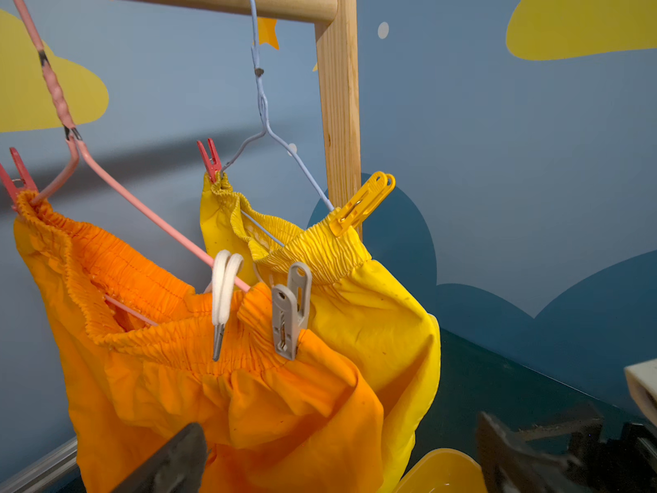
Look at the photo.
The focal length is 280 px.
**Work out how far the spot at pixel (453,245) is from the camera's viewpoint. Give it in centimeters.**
60.2 cm

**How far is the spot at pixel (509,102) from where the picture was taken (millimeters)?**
444 mm

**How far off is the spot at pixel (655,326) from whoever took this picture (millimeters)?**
406 mm

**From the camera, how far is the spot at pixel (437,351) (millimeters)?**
194 mm

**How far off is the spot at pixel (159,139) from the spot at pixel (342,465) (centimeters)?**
45.9 cm

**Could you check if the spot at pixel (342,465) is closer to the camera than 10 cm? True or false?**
false

